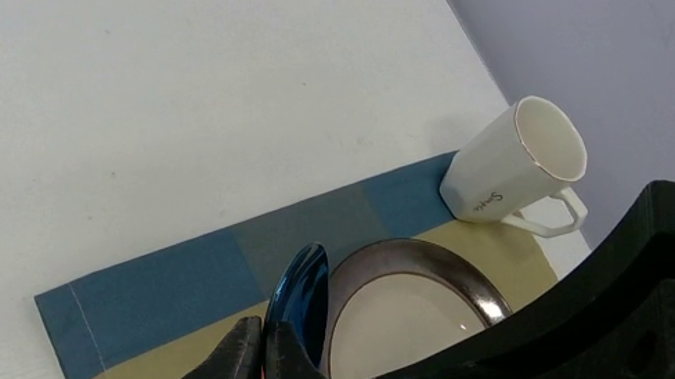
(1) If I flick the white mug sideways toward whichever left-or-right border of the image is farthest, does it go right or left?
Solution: left
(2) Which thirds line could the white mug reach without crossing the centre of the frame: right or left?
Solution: right
